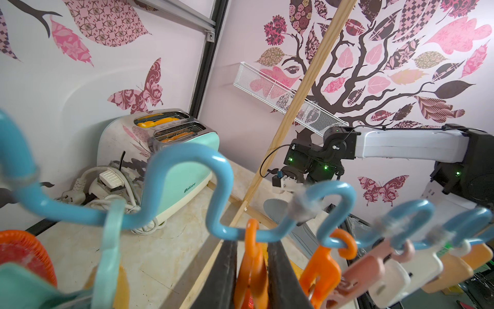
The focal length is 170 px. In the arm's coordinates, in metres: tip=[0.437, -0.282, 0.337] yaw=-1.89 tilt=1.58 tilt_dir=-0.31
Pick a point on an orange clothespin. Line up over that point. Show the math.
Orange clothespin: at (251, 267)
Going straight down, the gripper lands at: (249, 245)
Offset right in the picture ≈ -0.002 m
Offset up in the picture ≈ -0.017 m
Picture right, in the arm's axes = (cos(yaw), sin(yaw)) = (cos(-1.89), sin(-1.89)) = (-0.314, -0.949)
Picture up, in the arm's axes = (-sin(yaw), cos(yaw)) = (0.949, -0.314)
Move = offset right × picture right + offset up × picture up = -0.002 × (-0.314, -0.949) + (-0.017) × (0.949, -0.314) = (-0.016, 0.007) m
Target = tip + move = (0.437, -0.282) + (-0.016, 0.007) = (0.421, -0.275) m
Length of the move = √((-0.016)² + 0.007²) = 0.017 m
Lined up before the move (within 0.02 m)? 0.017 < 0.02, so yes
